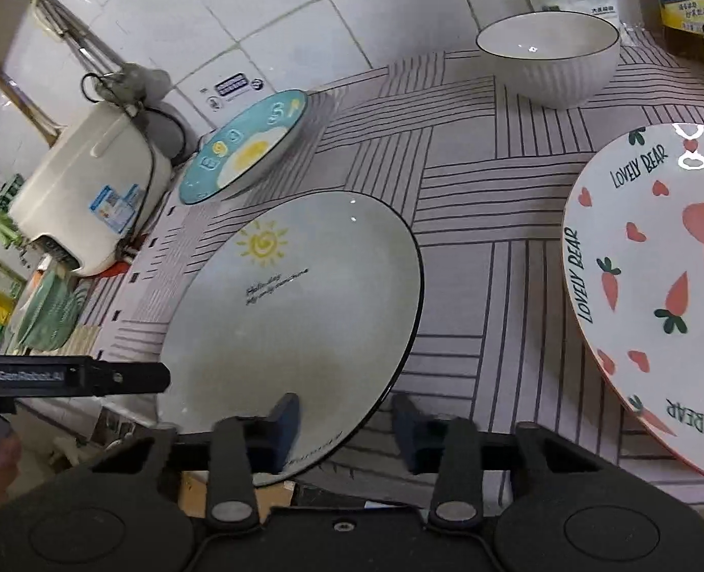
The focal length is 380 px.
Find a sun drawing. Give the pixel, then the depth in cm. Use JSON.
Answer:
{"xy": [263, 243], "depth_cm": 25.9}

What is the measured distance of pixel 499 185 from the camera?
0.773 feet

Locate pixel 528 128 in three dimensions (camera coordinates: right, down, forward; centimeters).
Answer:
(13.7, -12.5, 25.5)

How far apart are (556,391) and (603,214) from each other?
3.70 inches

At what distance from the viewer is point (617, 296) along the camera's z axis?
14.7 centimetres

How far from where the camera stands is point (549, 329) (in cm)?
16.8

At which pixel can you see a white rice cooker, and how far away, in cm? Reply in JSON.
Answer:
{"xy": [88, 188], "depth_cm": 44.1}

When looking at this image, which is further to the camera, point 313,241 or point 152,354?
point 152,354

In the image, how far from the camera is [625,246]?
159mm

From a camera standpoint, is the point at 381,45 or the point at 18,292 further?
the point at 18,292

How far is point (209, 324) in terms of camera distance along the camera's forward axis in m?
0.243

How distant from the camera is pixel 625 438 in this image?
0.400ft

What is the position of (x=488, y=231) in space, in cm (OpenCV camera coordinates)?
(8.3, -3.4, 21.9)

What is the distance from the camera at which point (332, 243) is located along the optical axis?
223mm

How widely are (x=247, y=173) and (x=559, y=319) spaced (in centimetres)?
31.8

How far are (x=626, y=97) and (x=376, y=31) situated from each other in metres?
0.305

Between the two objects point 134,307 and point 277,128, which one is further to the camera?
point 277,128

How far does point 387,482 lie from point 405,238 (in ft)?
0.389

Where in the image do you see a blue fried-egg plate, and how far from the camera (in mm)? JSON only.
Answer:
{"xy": [246, 147], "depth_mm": 476}

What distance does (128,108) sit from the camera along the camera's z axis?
1.598ft
